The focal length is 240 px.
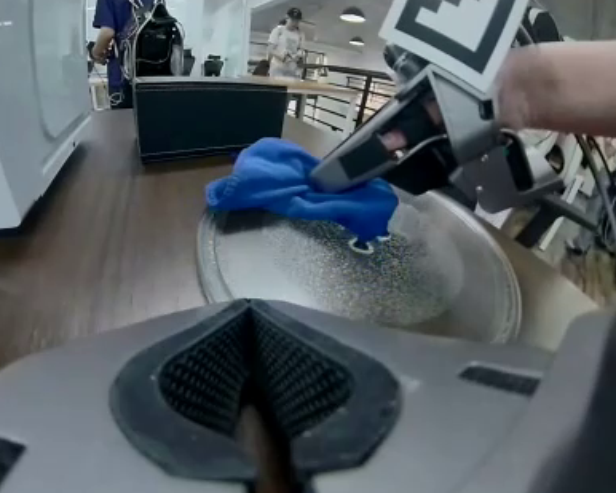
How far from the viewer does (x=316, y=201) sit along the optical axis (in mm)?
190

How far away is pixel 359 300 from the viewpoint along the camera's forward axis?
16.0cm

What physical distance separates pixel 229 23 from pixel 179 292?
5554mm

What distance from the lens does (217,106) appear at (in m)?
0.244

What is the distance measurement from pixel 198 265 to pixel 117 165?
195 mm

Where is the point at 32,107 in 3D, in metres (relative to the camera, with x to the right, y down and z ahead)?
(-0.204, -0.092, 0.085)

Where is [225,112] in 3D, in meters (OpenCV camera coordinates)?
(-0.099, -0.167, 0.257)

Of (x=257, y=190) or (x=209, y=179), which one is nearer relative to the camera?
(x=257, y=190)

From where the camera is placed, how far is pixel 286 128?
0.452 m

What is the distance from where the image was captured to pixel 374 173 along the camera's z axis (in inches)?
6.42

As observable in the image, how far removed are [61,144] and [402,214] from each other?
1.194 ft

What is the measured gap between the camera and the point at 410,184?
0.641ft

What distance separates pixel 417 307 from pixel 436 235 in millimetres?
94

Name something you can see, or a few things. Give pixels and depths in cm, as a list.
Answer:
- plate (409, 286): 17.7 cm
- cloth (280, 179): 18.6 cm

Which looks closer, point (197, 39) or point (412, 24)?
point (412, 24)

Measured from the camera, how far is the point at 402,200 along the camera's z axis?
0.895 ft

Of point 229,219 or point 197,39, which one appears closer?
point 229,219

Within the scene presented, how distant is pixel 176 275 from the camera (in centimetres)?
13.8
